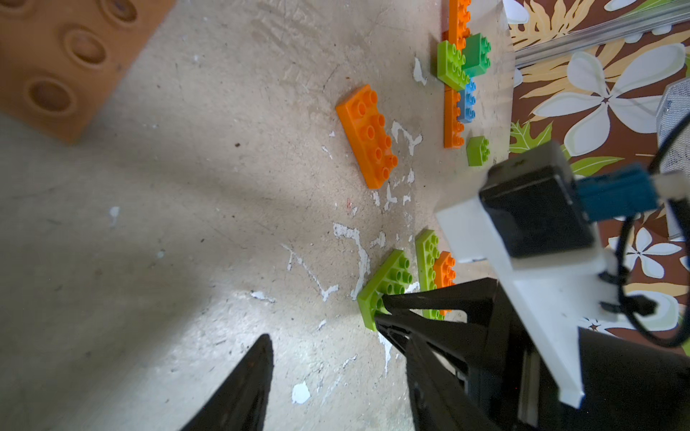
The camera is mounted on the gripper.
Someone ordered these by distance from the lens, farthest first: the loose orange brick seen at (368, 136), then the brown brick seen at (56, 64). Is that correct or wrong? Return JSON. Answer: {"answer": "correct"}
With pixel rows counted downward from the top edge, which has the larger row number, the lime green brick seen at (389, 283) or the loose orange brick seen at (368, 136)? Return JSON. Answer: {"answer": "the lime green brick"}
If paint floods the photo upward from the bottom, does the brown brick seen at (56, 64) stay clear of it longer than the lime green brick seen at (389, 283)? Return JSON. Answer: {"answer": "yes"}
To stack the brown brick seen at (56, 64) on top of the lime green brick seen at (389, 283), which way across the picture must the brown brick seen at (56, 64) be moved, left or right? Return JSON. Answer: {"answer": "right"}
Suppose a detector swapped the horizontal pixel positions of the loose orange brick seen at (368, 136) and the brown brick seen at (56, 64), with x growing rightward. Would the x-value it gives the loose orange brick seen at (368, 136) be too small or too large? Return JSON. Answer: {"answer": "too small"}
